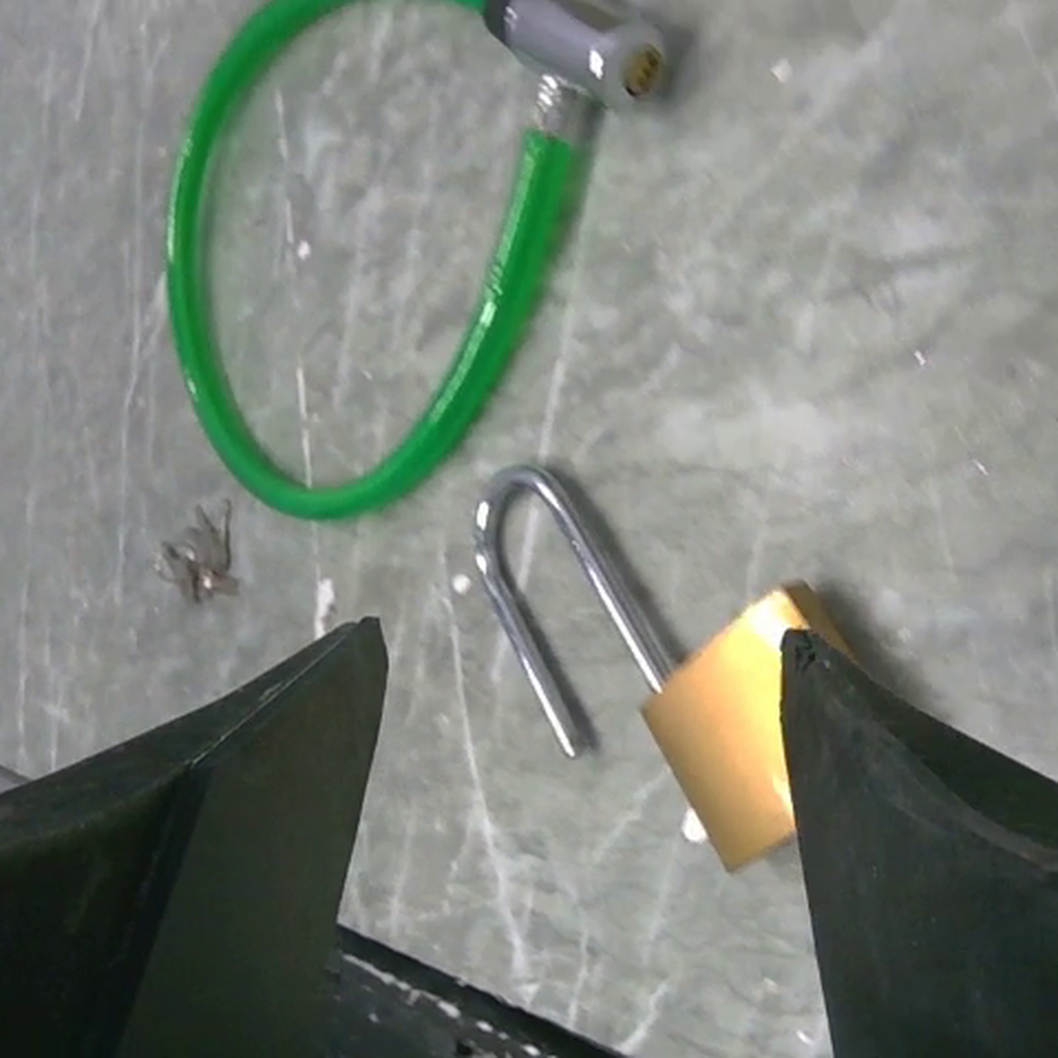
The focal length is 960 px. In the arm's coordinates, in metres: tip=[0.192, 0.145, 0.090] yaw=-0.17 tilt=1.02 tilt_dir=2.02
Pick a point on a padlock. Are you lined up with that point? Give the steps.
Padlock: at (710, 714)
Going straight down, the gripper lands at: (854, 580)
Offset right in the image ≈ -0.029 m
Offset up in the image ≈ -0.032 m
Image right, in the arm's axes = (cos(yaw), sin(yaw)) = (cos(-0.17), sin(-0.17)) = (0.986, -0.169)
Image up, in the arm's axes = (-sin(yaw), cos(yaw)) = (0.169, 0.986)
Move = offset right × image right + offset up × image up = -0.029 × (0.986, -0.169) + (-0.032) × (0.169, 0.986) = (-0.034, -0.027) m
Target = tip + move = (0.192, 0.145) + (-0.034, -0.027) = (0.158, 0.118) m
Length of the move = √((-0.034)² + (-0.027)²) = 0.043 m
Lined up (within 0.02 m)? 0.043 ≥ 0.02, so no
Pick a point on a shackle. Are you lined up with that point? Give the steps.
Shackle: at (529, 478)
Going straight down, the gripper lands at: (854, 580)
Offset right in the image ≈ -0.101 m
Offset up in the image ≈ 0.019 m
Image right, in the arm's axes = (cos(yaw), sin(yaw)) = (cos(-0.17), sin(-0.17)) = (0.986, -0.169)
Image up, in the arm's axes = (-sin(yaw), cos(yaw)) = (0.169, 0.986)
Move = offset right × image right + offset up × image up = -0.101 × (0.986, -0.169) + 0.019 × (0.169, 0.986) = (-0.096, 0.036) m
Target = tip + move = (0.192, 0.145) + (-0.096, 0.036) = (0.096, 0.181) m
Length of the move = √((-0.096)² + 0.036²) = 0.103 m
Lined up (within 0.02 m)? 0.103 ≥ 0.02, so no
